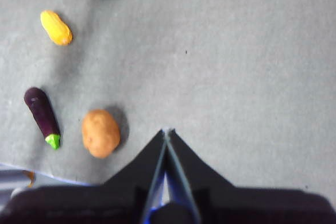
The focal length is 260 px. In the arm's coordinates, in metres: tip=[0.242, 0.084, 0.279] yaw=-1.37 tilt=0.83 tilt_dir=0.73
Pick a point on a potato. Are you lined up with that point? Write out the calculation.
Potato: at (100, 132)
Where the gripper would land, going straight down: (261, 159)
Offset right in the image ≈ -0.255 m
Offset up in the image ≈ 0.046 m
Image right, in the arm's axes = (cos(yaw), sin(yaw)) = (cos(-1.37), sin(-1.37)) = (0.199, -0.980)
Image up, in the arm's axes = (-sin(yaw), cos(yaw)) = (0.980, 0.199)
Move = offset right · image right + offset up · image up = -0.255 · (0.199, -0.980) + 0.046 · (0.980, 0.199) = (-0.006, 0.259) m
Goal = tip + move = (0.242, 0.084) + (-0.006, 0.259) = (0.236, 0.343) m
Distance to move = √((-0.006)² + 0.259²) = 0.259 m
Lined up (within 0.02 m)? 0.259 ≥ 0.02, so no
